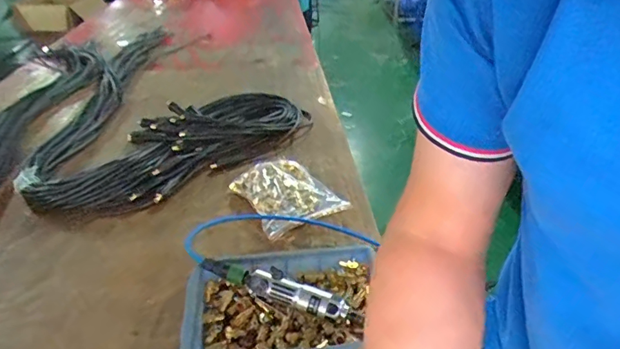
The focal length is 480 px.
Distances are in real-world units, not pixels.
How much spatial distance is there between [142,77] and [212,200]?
3.011 ft

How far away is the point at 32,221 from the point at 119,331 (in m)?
0.37

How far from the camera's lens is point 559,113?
0.24 m

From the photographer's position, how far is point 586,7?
22.0 cm

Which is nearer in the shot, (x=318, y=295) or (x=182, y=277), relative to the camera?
(x=318, y=295)

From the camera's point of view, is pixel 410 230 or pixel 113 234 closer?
pixel 410 230

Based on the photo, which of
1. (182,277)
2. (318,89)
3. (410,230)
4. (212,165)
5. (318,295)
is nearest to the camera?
(410,230)

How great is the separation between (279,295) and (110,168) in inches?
22.34

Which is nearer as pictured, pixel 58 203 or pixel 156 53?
pixel 58 203

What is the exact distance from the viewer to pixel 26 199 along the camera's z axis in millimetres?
1038

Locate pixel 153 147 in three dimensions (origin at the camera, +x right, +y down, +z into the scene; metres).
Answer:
(-0.391, -0.068, 1.195)

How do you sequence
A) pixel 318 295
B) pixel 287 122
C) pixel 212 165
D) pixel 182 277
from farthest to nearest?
pixel 287 122
pixel 212 165
pixel 182 277
pixel 318 295

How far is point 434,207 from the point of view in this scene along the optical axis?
1.273ft

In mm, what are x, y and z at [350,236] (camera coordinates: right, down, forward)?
(81, 125, 958)

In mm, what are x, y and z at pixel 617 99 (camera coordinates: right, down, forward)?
(144, -35, 225)

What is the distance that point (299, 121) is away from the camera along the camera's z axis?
1.40 metres

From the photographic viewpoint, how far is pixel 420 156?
41.0cm

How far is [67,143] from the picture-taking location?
1279 mm

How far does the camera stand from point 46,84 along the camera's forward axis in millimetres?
1843

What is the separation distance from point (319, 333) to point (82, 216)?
23.25 inches

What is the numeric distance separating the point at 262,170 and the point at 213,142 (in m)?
0.23

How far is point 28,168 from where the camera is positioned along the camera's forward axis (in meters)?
1.09

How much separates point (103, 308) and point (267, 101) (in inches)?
31.10
